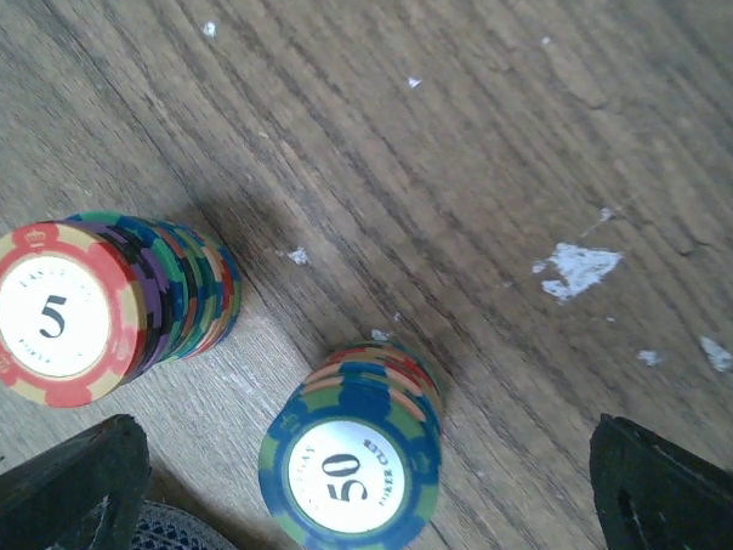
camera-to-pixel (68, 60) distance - 13.8 cm
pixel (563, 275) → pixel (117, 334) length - 11.0 cm
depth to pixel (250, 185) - 13.6 cm
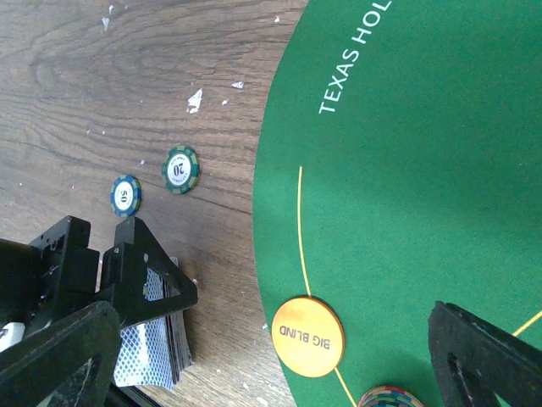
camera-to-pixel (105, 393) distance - 8.7 cm
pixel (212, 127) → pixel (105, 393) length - 20.6 cm
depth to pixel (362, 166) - 19.9 cm
